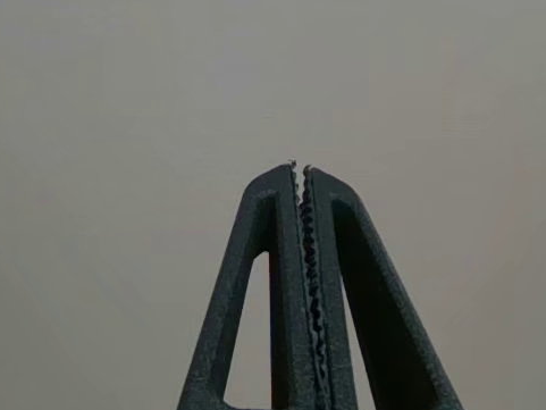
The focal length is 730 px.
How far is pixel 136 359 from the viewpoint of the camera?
64.4 cm

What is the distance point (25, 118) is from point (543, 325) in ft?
1.468

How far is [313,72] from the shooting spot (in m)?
0.486

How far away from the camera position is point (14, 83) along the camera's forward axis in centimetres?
48.7

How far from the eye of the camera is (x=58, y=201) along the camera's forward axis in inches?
21.36

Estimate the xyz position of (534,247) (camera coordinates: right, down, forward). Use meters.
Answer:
(0.199, 0.033, 0.572)

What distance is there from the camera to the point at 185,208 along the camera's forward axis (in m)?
0.549

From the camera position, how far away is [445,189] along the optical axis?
0.540m

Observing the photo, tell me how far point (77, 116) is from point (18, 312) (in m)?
0.204

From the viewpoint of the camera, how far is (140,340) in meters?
0.630

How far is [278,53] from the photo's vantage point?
0.478 meters

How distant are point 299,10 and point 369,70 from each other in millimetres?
62

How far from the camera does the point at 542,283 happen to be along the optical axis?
595 millimetres

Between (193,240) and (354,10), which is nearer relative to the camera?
(354,10)

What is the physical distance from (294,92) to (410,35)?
0.082 metres

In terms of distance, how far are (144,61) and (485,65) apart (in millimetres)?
222

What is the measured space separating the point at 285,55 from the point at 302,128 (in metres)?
0.056

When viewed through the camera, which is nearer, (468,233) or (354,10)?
(354,10)

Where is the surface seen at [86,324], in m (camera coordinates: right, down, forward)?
(-0.163, 0.104, 0.618)

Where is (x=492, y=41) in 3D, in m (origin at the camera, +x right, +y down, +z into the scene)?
(0.137, -0.103, 0.475)
